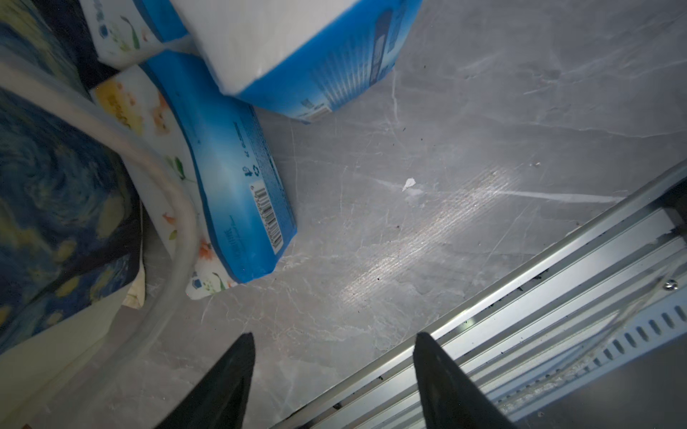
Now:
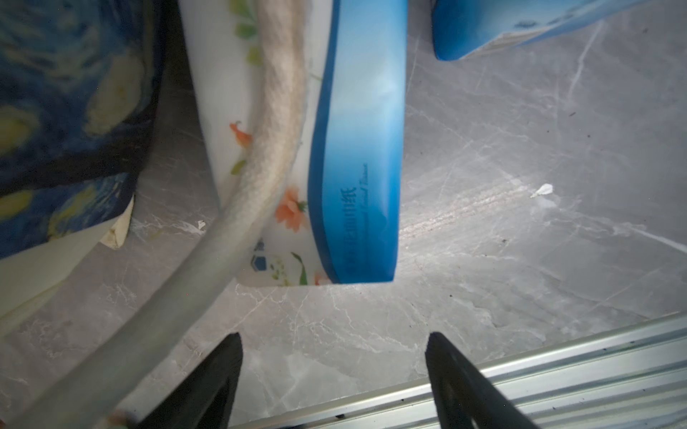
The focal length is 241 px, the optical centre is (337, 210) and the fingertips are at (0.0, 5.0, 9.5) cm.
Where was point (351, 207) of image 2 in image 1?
[232, 239]
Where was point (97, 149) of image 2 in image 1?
[107, 245]
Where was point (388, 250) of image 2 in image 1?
[260, 256]
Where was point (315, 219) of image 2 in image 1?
[217, 251]
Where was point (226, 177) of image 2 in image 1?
[168, 242]
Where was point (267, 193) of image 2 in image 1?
[188, 246]
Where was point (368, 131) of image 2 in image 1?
[226, 197]
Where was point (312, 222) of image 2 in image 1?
[217, 253]
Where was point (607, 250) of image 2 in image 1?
[474, 212]
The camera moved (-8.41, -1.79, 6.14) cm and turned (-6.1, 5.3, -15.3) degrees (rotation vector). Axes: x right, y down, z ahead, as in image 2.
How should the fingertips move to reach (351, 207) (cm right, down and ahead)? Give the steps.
In image 1: (232, 239)
Lens distortion: small
Without the rotation = (232, 239) rotated by (6.1, -5.3, 15.3) degrees = (204, 181)
Disparity in x = 204 - 351 = -147 px
Pixels from centre = 204 - 337 = -133 px
Depth = (focal length · move right - pixels from centre · move ahead) / disparity = (241 · (-8.41) - (-133) · 6.14) / (-147) = (-2026.81 - (-816.62)) / (-147) = -1210.19 / (-147) = 8.2 cm
Right of the camera = (x - centre x) · depth / focal length = (351 - 337) · 8.2 / 241 = 0.5 cm
Down from the camera = (y - centre y) · depth / focal length = (207 - 210) · 8.2 / 241 = -0.1 cm
Offset = (right, down, depth) - fingertips = (0.5, -0.1, 8.2) - (0.0, 5.0, 9.5) = (0.5, -5.1, -1.3) cm
If I closed now, would that point be between the fingertips? no
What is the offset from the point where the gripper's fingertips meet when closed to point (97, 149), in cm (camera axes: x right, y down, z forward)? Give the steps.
In image 1: (107, 245)
Lens distortion: small
Without the rotation = (107, 245) rotated by (6.1, -5.3, 15.3) degrees = (62, 150)
Disparity in x = 62 - 97 = -35 px
Pixels from centre = 62 - 337 = -275 px
Depth = (focal length · move right - pixels from centre · move ahead) / disparity = (241 · (-8.41) - (-275) · 6.14) / (-35) = (-2026.81 - (-1688.5)) / (-35) = -338.31 / (-35) = 9.7 cm
Right of the camera ≈ -9.7 cm
Down from the camera ≈ -2.3 cm
Offset = (right, down, depth) - fingertips = (-9.7, -2.3, 9.7) - (0.0, 5.0, 9.5) = (-9.7, -7.3, 0.2) cm
If I closed now, would that point be between the fingertips? no
